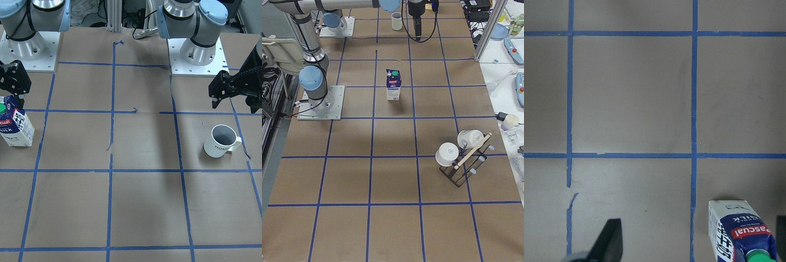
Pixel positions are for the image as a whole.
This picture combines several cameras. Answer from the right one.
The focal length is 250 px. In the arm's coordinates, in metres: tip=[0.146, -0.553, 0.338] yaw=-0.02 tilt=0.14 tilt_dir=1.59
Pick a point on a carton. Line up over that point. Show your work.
Carton: pixel (743, 232)
Where the gripper would land: (686, 167)
Offset right in the image ≈ 0.070 m
Offset up in the image ≈ -0.070 m
Image right, in the arm's axes = (cos(yaw), sin(yaw)) = (cos(-0.02), sin(-0.02)) = (1.000, -0.020)
Image up, in the arm's axes = (-sin(yaw), cos(yaw)) = (0.020, 1.000)
Move = offset right · image right + offset up · image up = 0.070 · (1.000, -0.020) + (-0.070) · (0.020, 1.000) = (0.069, -0.071) m
Target = tip + move = (0.146, -0.553) + (0.069, -0.071) = (0.215, -0.624) m
Distance to move = √(0.069² + (-0.071)²) = 0.099 m
Lined up before moving (within 0.02 m)? 0.099 ≥ 0.02, so no
